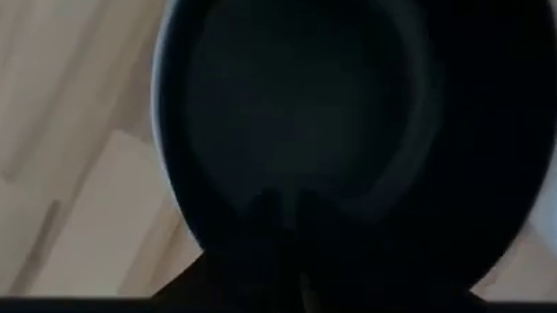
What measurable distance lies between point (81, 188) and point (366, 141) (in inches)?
5.94

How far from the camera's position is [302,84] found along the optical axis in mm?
207

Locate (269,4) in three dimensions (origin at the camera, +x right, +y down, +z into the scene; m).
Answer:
(-0.004, -0.066, 0.193)

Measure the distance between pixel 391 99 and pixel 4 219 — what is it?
8.27 inches

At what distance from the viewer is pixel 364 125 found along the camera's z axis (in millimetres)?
219

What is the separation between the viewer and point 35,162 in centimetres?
22.6

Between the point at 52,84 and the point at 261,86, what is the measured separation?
0.347ft

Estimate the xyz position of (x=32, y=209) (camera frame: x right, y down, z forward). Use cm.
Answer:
(-13.2, 2.8, 23.4)

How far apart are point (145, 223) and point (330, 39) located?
14.1 centimetres

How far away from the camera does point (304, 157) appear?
21.1 centimetres

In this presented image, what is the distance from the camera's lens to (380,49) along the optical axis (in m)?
0.214

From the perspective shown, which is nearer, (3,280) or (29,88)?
(29,88)

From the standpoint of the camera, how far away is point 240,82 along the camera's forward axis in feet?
0.642

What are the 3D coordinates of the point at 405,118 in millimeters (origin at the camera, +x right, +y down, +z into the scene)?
(62, -19, 223)

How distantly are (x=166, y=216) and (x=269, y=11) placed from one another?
0.128 m

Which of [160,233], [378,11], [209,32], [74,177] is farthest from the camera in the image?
[160,233]

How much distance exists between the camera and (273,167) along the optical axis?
0.206 m

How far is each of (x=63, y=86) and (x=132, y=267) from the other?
0.110m

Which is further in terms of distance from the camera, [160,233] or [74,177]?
[160,233]

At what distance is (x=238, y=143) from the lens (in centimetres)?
19.9

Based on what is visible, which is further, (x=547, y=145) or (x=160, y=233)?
(x=160, y=233)

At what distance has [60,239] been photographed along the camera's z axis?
0.243 m

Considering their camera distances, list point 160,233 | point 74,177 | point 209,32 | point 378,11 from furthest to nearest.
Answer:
1. point 160,233
2. point 74,177
3. point 378,11
4. point 209,32
